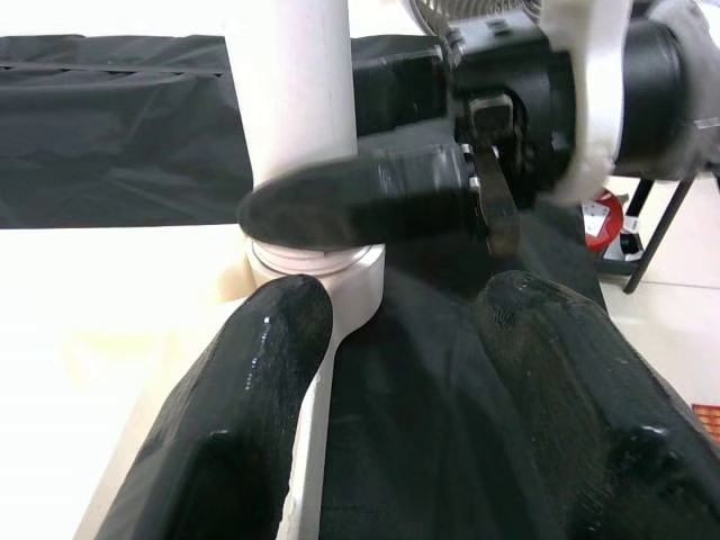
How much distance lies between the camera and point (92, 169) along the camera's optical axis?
295mm

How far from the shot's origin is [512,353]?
8.2cm

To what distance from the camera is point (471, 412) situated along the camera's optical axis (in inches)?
6.24

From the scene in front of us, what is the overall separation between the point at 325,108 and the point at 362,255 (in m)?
0.059

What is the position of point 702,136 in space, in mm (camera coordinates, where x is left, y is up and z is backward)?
(-96, 37, -128)

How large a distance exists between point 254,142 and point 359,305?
0.077 m

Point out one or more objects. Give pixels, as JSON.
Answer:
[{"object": "socket collar", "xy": [320, 270]}]

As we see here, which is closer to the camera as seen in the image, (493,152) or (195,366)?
(195,366)

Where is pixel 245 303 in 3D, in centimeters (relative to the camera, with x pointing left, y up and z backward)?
(2.2, -0.7, -8.2)

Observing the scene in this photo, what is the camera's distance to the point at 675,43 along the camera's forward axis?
0.403ft

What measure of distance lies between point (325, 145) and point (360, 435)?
99 mm

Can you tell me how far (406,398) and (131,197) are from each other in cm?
20.7

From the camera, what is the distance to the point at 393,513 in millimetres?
139

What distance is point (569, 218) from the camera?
0.816 ft

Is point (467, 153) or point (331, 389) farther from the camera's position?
point (331, 389)

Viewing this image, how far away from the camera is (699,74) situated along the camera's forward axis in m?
0.121

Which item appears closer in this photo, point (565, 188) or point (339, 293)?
point (565, 188)

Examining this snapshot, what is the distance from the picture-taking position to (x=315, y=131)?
137 millimetres
